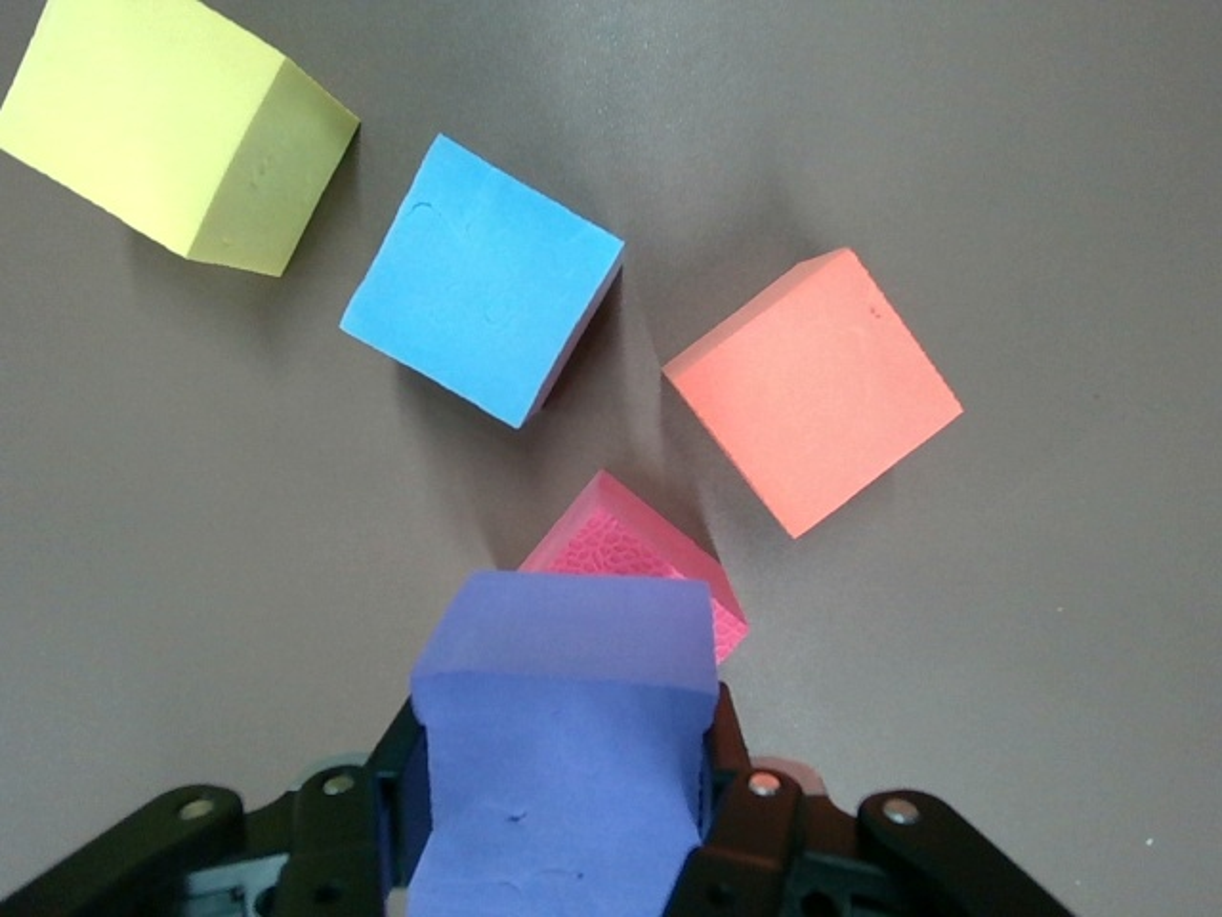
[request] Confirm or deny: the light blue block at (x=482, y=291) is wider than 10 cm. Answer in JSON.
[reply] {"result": false}
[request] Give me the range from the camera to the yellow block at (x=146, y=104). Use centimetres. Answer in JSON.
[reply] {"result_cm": 19.7}
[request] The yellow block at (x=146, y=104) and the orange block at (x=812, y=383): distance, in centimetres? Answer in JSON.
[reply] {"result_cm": 19.7}
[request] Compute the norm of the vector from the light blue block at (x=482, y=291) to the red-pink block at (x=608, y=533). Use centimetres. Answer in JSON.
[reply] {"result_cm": 7.8}
